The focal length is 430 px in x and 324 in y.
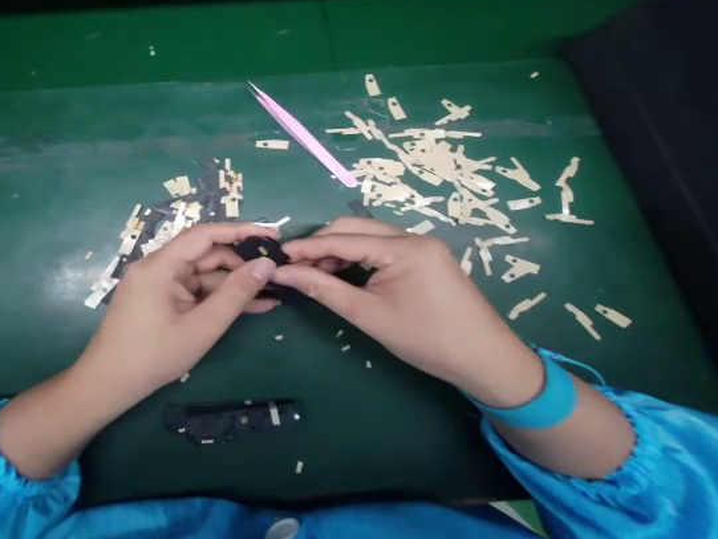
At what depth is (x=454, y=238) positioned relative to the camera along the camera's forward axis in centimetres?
34.4

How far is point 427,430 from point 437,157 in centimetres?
24.6

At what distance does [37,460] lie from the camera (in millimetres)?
205

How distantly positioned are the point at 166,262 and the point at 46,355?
0.467 feet

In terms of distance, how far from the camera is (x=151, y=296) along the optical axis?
0.211 metres

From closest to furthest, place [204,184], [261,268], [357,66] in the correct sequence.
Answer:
1. [261,268]
2. [204,184]
3. [357,66]

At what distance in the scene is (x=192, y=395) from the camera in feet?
0.955

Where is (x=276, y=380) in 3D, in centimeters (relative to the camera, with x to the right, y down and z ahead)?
(-5.7, 9.6, 30.8)

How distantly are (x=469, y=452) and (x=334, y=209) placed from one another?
21.9cm

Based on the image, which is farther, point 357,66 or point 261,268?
point 357,66

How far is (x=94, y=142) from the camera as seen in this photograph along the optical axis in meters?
0.267

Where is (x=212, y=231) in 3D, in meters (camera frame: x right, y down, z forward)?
(-0.079, -0.025, 0.228)

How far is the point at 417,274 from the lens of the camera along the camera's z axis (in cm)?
23.3

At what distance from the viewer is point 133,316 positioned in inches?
8.27

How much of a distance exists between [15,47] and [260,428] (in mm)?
440

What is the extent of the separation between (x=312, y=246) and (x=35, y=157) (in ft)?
0.754

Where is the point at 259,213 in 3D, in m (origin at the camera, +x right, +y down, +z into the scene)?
(-0.070, -0.052, 0.303)

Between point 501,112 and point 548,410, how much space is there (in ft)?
0.884

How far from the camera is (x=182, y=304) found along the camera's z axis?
226mm

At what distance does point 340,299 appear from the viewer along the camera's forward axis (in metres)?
0.249

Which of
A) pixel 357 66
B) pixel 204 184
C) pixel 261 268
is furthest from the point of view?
pixel 357 66

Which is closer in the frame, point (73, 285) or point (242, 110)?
point (73, 285)
